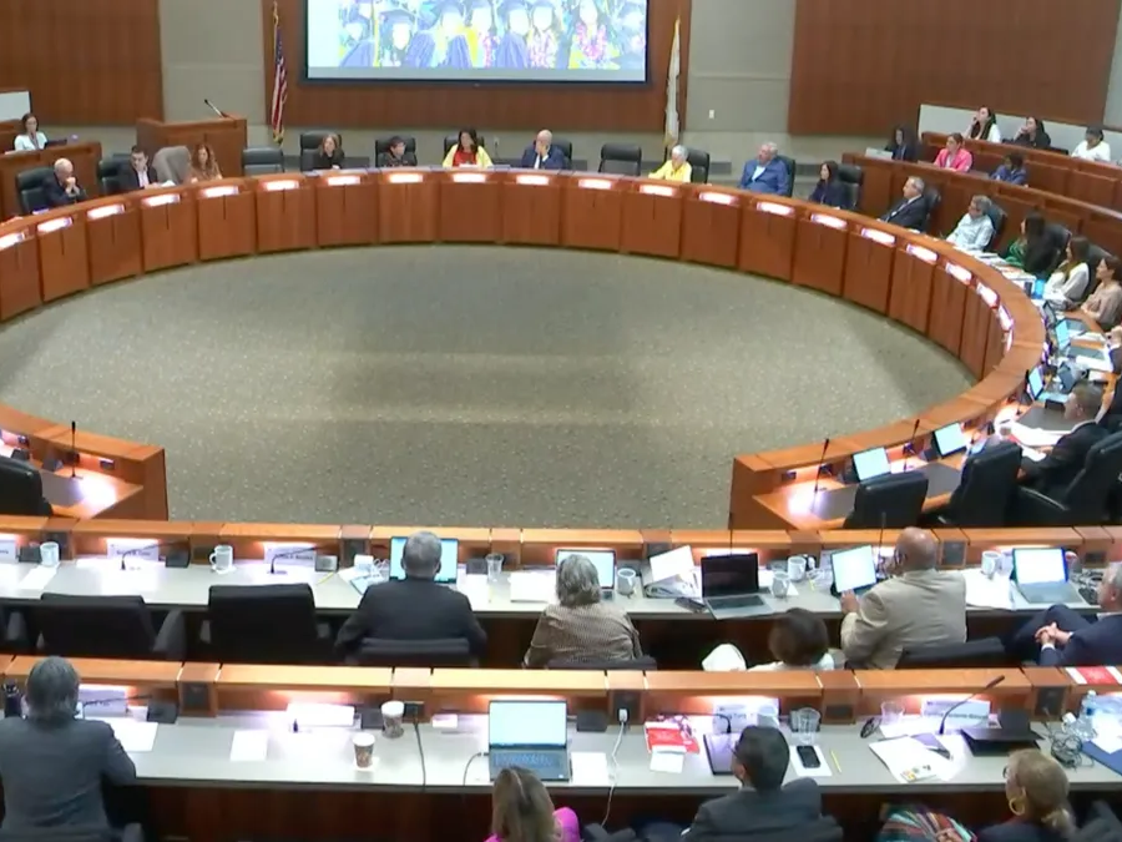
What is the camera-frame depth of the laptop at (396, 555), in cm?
627.3
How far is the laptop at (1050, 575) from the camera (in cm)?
629.7
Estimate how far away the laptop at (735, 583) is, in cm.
614.8
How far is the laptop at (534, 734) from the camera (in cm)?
478.9
